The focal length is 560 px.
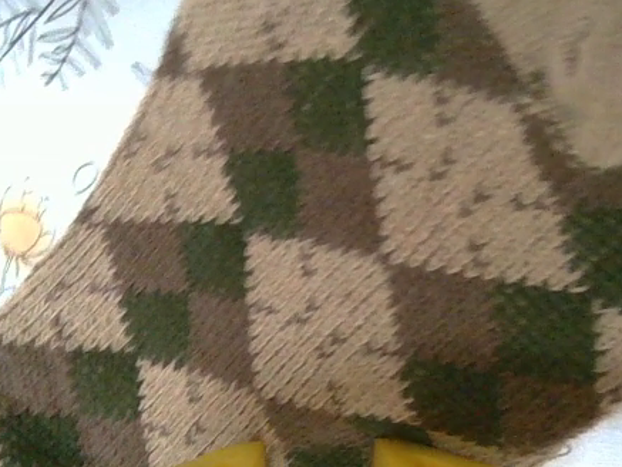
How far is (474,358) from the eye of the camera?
0.09 m

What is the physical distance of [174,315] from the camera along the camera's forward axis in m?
0.10

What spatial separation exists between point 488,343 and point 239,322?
0.04 meters

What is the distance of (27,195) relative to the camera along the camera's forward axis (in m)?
0.12

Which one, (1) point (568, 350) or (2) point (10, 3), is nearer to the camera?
(1) point (568, 350)

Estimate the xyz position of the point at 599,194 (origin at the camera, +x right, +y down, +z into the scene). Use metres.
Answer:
(0.039, -0.005, 0.074)

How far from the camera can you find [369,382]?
0.302 feet

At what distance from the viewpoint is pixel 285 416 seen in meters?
0.10

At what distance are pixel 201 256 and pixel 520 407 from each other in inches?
2.35

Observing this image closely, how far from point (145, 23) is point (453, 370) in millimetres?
79

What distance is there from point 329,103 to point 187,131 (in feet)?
0.09

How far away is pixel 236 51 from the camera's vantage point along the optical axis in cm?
9.3

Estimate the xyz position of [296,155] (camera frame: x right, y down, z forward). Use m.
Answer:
(-0.002, -0.013, 0.092)

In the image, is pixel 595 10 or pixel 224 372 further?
pixel 224 372

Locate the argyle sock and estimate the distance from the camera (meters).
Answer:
(325,242), 0.093 meters

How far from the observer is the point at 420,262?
0.286ft

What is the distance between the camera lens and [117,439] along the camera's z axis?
0.10 m

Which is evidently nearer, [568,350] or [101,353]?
[568,350]
